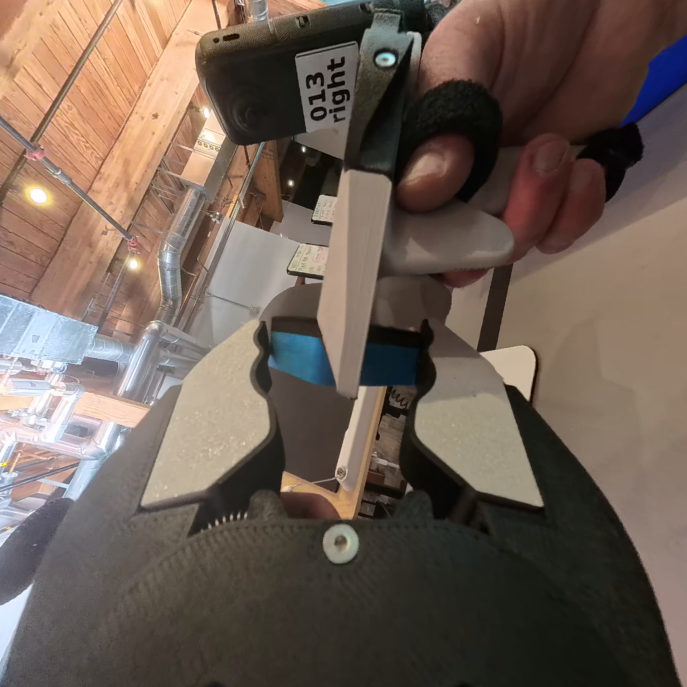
Q: What's the camera's distance to pixel (4, 156)?
[A] 6.7 feet
[B] 9.5 feet
A: [A] 6.7 feet
Q: Is the separation between pixel (20, 153) and the camera under 4 feet?
[A] No
[B] Yes
A: [A] No
Q: How far from the camera would you say pixel (264, 259) is?
[A] 15.7 feet
[B] 32.9 feet
[C] 144.8 feet
[D] 69.0 feet
A: [A] 15.7 feet
Q: From where the camera sits, does pixel (73, 105) lie nearer than pixel (379, 209)?
[A] Yes
[B] No
A: [B] No
